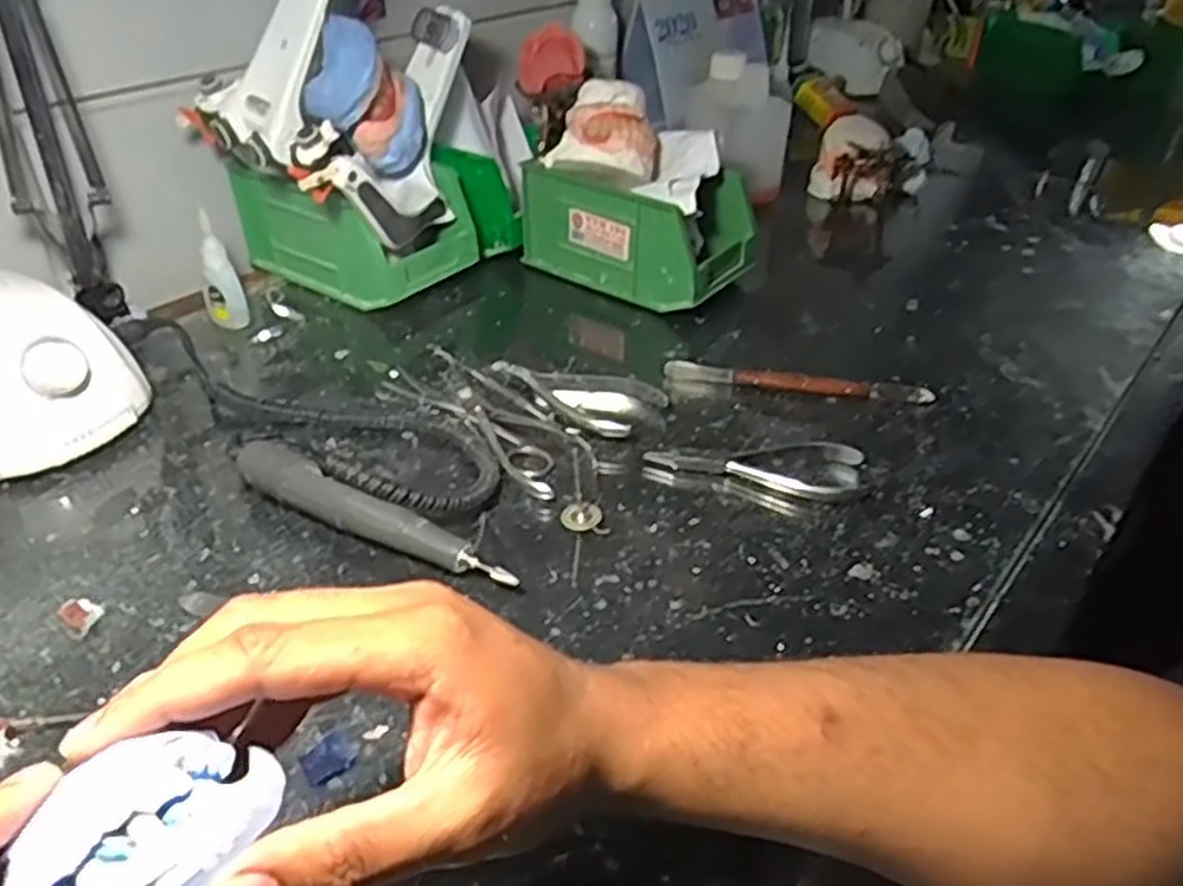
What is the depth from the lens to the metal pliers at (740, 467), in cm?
51.6
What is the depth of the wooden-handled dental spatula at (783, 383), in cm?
58.3
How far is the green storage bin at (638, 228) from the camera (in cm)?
70.7
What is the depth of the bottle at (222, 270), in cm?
61.9
